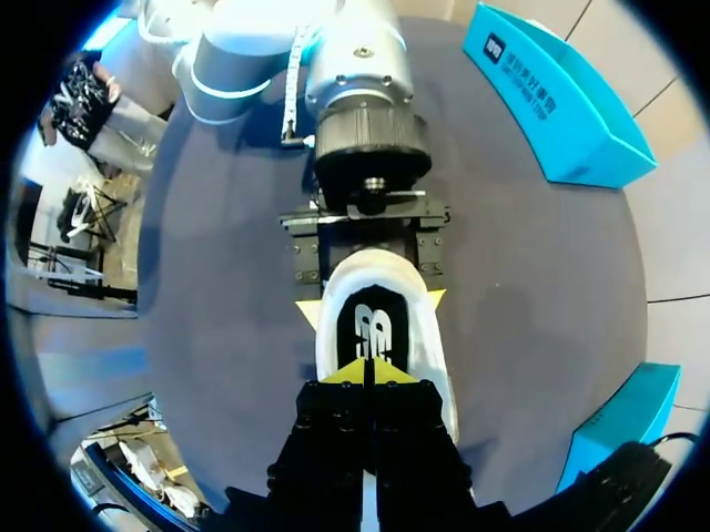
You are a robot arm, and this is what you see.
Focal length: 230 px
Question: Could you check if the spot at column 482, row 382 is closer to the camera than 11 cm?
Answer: nope

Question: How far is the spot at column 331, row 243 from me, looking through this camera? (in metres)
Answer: Maybe 0.236 m.

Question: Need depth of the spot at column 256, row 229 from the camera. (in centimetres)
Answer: Estimated at 23.7 cm.

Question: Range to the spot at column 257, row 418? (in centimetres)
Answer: 20.7 cm, roughly.

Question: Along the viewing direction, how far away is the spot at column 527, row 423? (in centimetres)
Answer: It's 20.8 cm away.

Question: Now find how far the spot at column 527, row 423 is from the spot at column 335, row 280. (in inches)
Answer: 12.3 in or so.

